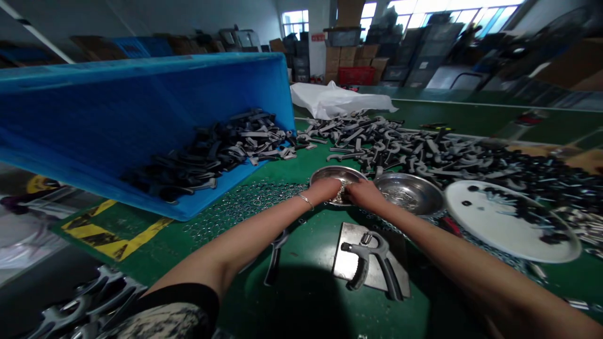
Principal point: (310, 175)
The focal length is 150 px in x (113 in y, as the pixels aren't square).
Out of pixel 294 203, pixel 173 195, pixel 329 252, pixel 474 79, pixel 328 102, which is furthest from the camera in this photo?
pixel 474 79

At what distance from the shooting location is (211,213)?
0.437m

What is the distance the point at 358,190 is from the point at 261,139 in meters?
0.477

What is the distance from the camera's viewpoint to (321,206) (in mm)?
444

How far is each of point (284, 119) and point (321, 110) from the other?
0.871ft

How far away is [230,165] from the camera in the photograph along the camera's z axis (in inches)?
22.52

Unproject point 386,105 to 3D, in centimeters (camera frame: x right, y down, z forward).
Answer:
(44.7, -55.0, 86.3)

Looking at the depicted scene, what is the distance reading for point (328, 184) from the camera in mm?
369

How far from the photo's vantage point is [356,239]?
355mm

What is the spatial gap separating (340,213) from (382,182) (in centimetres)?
19.7

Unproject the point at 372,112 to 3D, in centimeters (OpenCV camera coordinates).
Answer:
(43.2, -59.1, 102.6)

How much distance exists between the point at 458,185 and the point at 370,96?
785 mm

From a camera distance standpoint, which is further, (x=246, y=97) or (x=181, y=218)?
(x=246, y=97)

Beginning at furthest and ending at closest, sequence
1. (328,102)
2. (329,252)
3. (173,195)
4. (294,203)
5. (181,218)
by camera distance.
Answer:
(328,102), (173,195), (181,218), (329,252), (294,203)

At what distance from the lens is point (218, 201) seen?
46.8 cm

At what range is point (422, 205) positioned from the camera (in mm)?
406

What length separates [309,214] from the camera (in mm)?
430

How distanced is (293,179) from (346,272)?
375 millimetres

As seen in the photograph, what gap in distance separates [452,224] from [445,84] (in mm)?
8876

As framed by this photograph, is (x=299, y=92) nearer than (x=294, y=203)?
No

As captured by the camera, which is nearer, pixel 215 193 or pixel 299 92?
pixel 215 193

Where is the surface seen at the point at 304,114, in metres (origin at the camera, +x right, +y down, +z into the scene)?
(-0.052, -0.646, 1.160)

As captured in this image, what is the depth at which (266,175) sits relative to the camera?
563mm
